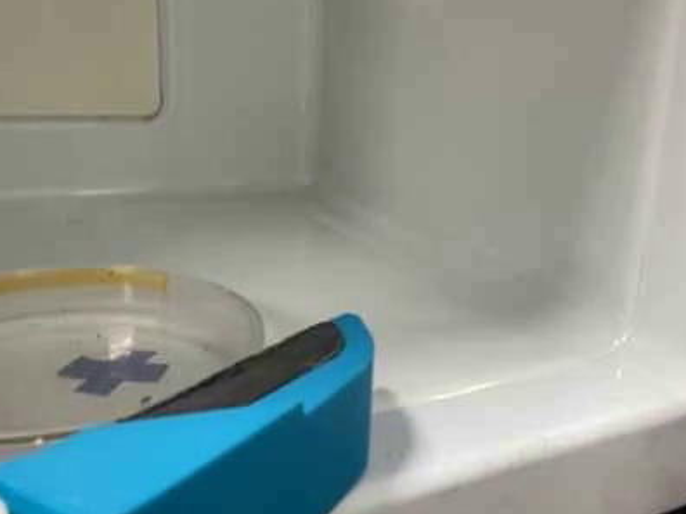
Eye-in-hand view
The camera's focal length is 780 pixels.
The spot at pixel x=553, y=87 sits 24.5 centimetres from the camera.
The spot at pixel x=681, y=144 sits 20.6 centimetres from the camera.
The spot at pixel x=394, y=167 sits 33.0 centimetres from the camera.
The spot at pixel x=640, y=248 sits 22.3 centimetres from the camera.
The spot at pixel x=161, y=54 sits 35.1 centimetres from the camera.
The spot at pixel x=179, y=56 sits 35.4 centimetres from the camera.
